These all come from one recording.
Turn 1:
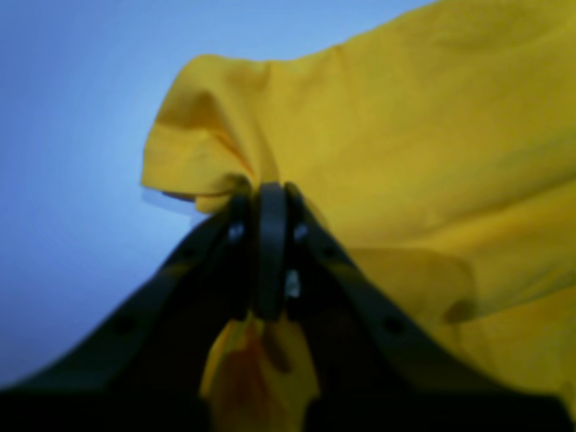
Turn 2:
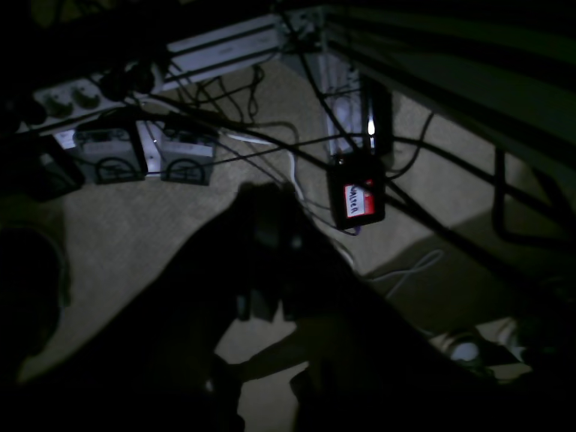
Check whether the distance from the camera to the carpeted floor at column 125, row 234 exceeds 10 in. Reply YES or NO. YES
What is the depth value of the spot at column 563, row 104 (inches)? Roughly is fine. 6 in
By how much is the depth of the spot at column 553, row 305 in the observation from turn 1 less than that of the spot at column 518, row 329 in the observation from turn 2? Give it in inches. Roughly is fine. 36 in
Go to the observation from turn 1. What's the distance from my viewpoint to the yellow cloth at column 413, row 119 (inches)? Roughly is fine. 5 in
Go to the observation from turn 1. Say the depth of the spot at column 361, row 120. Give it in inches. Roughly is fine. 5 in
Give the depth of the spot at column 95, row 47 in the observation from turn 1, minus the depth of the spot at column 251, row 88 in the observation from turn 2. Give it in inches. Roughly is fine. -17 in
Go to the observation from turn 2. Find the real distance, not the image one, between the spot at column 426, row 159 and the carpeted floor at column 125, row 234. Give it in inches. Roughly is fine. 27 in
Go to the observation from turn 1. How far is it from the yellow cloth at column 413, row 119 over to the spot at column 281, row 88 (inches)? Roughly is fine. 2 in
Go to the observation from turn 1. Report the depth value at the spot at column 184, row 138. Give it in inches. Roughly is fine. 5 in
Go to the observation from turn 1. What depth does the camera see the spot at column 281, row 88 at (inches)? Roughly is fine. 5 in
